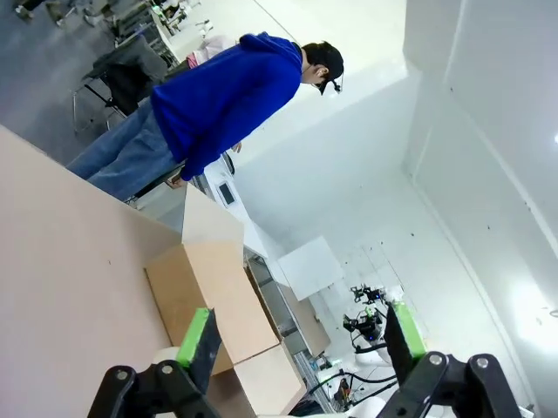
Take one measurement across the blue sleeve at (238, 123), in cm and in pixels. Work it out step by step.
Physical span ≈ 12.2 cm
Opposite edges: (227, 111), (247, 134)
Apparent span = √((247 − 227)² + (134 − 111)²) = 30 px
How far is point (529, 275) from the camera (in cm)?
205.6
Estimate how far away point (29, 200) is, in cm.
35.8
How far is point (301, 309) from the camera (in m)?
2.480
